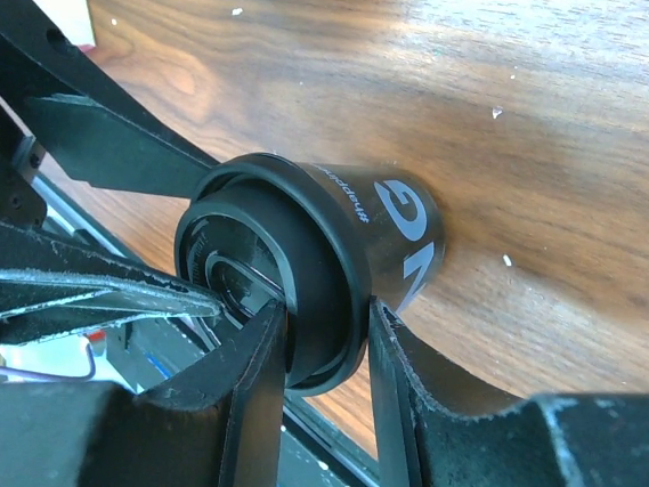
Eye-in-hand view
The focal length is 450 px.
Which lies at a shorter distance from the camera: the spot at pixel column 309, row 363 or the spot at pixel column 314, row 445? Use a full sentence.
From the camera's viewpoint, the closer of the spot at pixel column 309, row 363 and the spot at pixel column 314, row 445 is the spot at pixel column 309, row 363.
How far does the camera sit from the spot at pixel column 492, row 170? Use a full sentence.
The camera is separated from the spot at pixel column 492, row 170 by 196 millimetres.
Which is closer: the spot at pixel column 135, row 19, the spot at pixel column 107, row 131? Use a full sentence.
Checking the spot at pixel column 135, row 19 against the spot at pixel column 107, row 131, the one with less depth is the spot at pixel column 107, row 131.
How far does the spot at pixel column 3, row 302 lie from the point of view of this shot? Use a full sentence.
The depth at the spot at pixel column 3, row 302 is 143 millimetres.
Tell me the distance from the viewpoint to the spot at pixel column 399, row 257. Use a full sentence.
The estimated depth of the spot at pixel column 399, row 257 from the camera is 167 millimetres.
